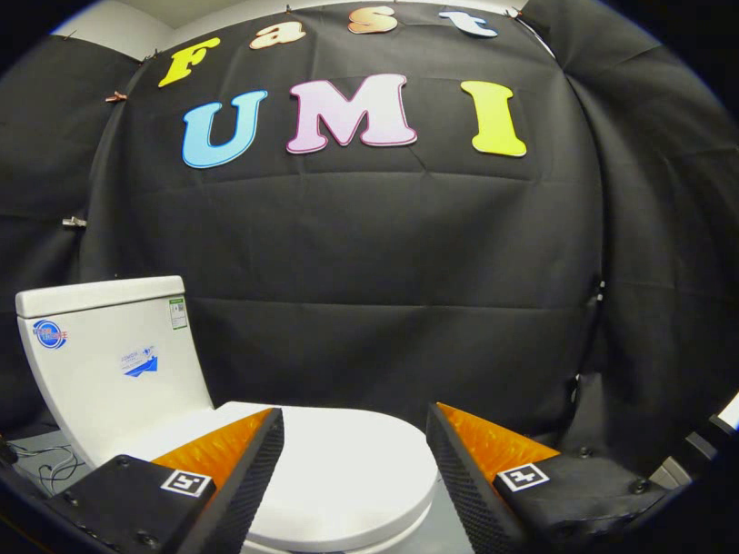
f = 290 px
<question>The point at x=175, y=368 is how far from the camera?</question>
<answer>The z-distance from the camera to the point at x=175, y=368 is 461 millimetres.</answer>
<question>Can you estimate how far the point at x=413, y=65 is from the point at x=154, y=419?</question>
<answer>Between the point at x=154, y=419 and the point at x=413, y=65, the distance is 1191 millimetres.</answer>
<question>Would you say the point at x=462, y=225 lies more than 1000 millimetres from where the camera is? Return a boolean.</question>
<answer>False</answer>
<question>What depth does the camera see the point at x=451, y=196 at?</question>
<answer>The distance from the camera to the point at x=451, y=196 is 690 millimetres.</answer>
